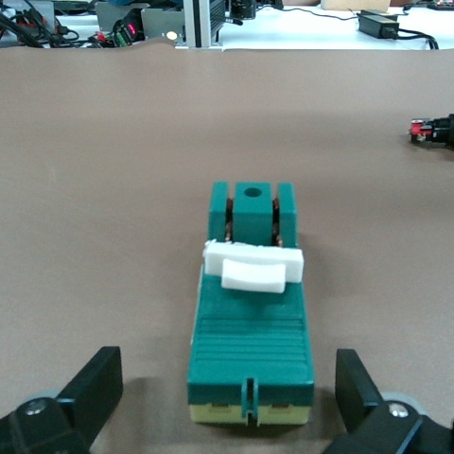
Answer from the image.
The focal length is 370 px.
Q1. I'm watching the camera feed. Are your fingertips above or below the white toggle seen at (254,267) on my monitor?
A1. below

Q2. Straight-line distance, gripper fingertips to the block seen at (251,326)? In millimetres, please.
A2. 38 mm

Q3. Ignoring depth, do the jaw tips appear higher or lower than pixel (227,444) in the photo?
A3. higher

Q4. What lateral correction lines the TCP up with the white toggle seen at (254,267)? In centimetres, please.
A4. 1.2 cm right

